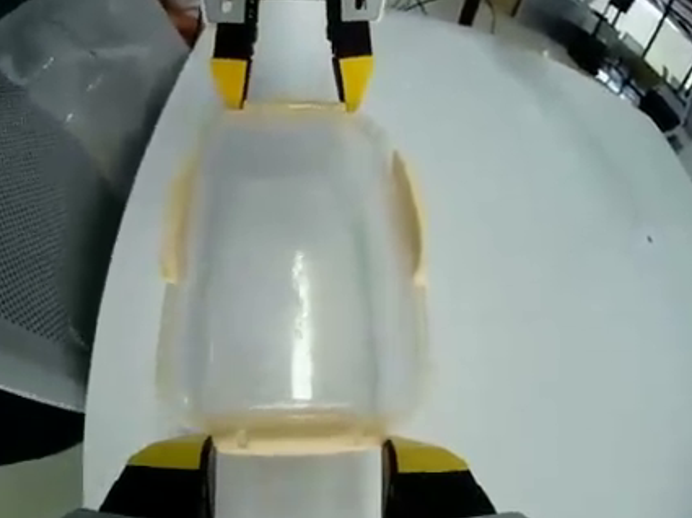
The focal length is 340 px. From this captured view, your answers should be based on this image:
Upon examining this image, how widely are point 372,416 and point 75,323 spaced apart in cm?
20.5

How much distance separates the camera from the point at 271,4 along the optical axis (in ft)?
1.570

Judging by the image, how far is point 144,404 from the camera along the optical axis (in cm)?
16.2

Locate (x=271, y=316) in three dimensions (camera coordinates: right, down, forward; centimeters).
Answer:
(-4.2, 3.2, 18.8)

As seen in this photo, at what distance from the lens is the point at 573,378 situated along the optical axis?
8.59 inches

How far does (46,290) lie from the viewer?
0.162m

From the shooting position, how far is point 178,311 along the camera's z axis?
0.601 feet

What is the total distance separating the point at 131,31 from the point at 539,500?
56.3 centimetres

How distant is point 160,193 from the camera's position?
9.35 inches

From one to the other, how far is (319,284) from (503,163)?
24.7 centimetres

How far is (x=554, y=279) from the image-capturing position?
26.1cm

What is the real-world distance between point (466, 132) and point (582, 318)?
0.216 m

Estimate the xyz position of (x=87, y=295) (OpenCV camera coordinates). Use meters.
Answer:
(-0.189, 0.024, 0.201)

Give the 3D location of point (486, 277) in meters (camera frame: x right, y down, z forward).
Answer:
(0.106, 0.012, 0.246)

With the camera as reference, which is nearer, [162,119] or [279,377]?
[279,377]

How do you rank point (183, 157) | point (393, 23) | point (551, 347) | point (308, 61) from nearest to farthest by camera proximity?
point (551, 347) < point (183, 157) < point (308, 61) < point (393, 23)

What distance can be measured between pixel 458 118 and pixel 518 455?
328mm

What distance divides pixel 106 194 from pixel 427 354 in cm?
28.6

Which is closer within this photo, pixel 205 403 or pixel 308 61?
pixel 205 403

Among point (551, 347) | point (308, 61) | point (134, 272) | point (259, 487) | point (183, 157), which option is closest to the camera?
point (259, 487)

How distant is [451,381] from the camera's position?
20.2 cm

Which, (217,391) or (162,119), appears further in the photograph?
(162,119)

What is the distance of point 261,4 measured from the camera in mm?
474
